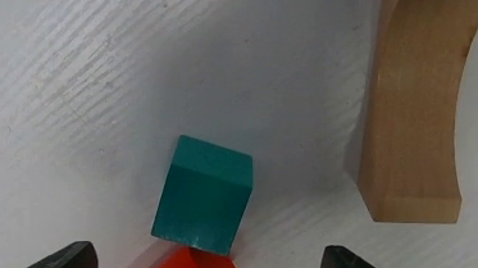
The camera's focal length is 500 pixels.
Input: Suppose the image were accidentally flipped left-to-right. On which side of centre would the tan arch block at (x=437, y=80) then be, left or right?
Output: left
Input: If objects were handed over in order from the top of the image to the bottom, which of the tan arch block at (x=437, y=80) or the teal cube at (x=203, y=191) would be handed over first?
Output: the tan arch block
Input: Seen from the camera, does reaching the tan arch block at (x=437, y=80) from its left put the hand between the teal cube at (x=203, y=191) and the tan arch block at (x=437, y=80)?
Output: yes
